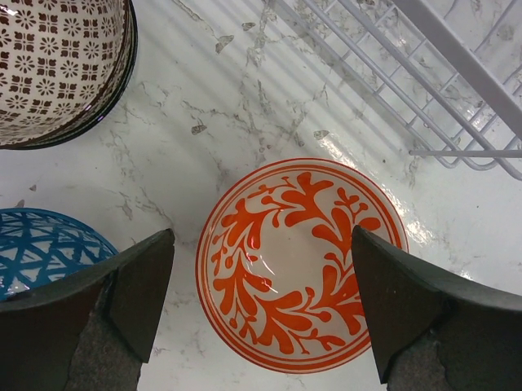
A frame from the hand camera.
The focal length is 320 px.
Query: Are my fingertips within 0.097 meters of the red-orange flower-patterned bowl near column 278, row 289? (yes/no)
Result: yes
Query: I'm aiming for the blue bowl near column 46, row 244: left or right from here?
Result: left
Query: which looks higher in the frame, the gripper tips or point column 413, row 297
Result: the gripper tips
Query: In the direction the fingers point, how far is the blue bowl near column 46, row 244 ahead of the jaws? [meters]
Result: approximately 0.019 meters
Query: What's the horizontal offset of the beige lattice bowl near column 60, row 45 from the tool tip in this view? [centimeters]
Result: 11.5 centimeters to the left
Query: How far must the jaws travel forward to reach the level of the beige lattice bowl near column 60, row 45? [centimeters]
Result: approximately 10.1 centimeters
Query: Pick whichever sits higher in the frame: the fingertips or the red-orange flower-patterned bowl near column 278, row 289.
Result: the fingertips
